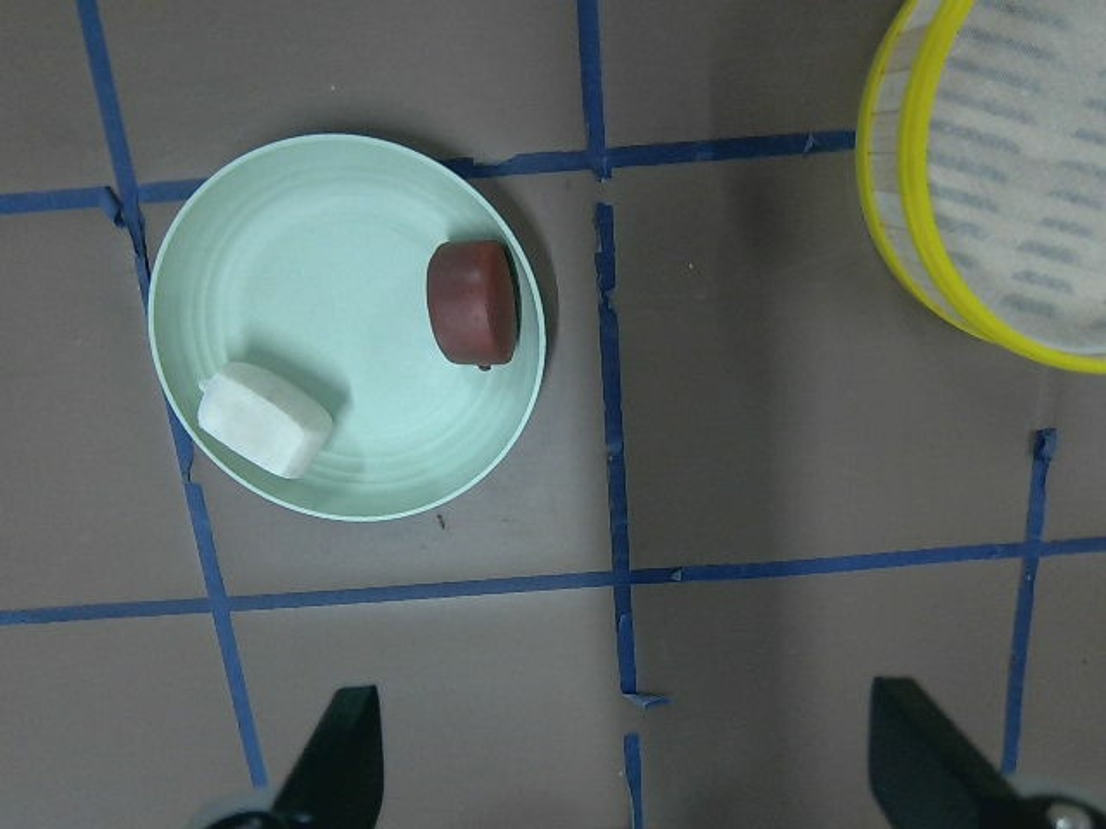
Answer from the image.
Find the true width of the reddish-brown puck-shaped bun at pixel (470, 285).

Close to 4.2 centimeters.

